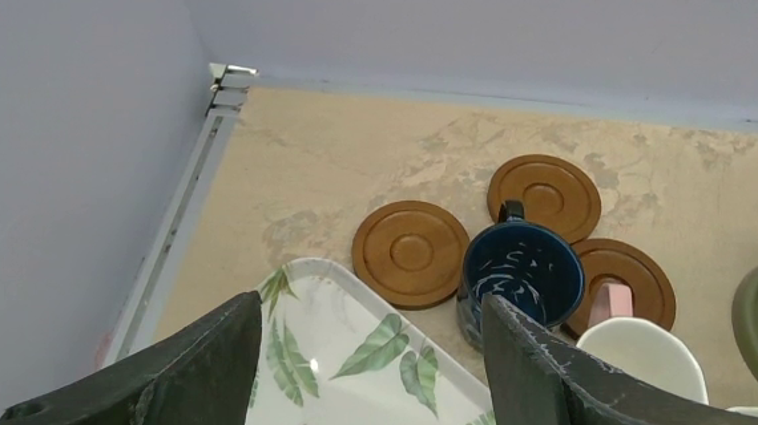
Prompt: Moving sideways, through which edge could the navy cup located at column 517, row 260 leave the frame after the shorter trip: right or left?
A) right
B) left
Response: A)

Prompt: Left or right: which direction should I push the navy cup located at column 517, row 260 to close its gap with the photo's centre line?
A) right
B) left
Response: B)

